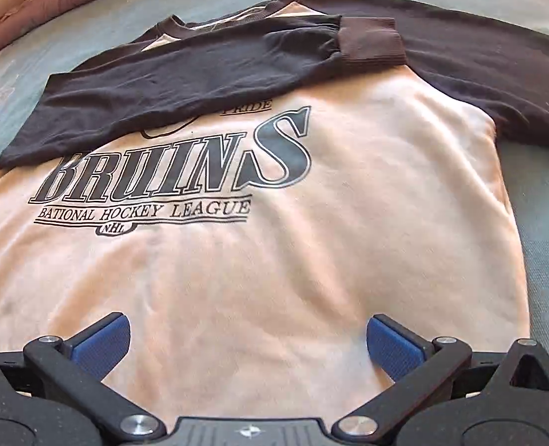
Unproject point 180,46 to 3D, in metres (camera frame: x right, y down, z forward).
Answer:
(-0.096, -0.186, 0.352)

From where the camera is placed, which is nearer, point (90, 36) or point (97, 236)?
point (97, 236)

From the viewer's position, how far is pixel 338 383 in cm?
14.5

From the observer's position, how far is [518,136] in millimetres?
200

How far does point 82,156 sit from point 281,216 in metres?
0.201

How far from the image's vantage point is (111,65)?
0.387 metres

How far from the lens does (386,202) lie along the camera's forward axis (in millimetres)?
190

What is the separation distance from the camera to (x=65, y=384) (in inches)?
2.61

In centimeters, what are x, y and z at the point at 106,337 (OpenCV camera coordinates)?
(-5.6, 3.8, 11.1)

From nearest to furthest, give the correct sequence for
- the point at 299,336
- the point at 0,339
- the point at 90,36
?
1. the point at 299,336
2. the point at 0,339
3. the point at 90,36

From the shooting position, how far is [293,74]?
26.5 cm

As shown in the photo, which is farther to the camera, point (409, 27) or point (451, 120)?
point (409, 27)

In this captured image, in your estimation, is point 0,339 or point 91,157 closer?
point 0,339

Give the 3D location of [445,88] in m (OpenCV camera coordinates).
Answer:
(0.123, -0.096, 0.233)

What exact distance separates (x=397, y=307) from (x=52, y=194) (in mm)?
272

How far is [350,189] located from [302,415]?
4.66 inches

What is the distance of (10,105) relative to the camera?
1.582ft

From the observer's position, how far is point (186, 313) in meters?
0.181

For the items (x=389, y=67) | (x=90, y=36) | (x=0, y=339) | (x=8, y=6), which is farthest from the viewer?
(x=8, y=6)

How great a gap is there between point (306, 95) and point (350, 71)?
43 millimetres

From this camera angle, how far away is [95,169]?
27.0 cm

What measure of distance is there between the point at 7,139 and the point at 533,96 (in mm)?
578

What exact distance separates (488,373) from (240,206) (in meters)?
0.160
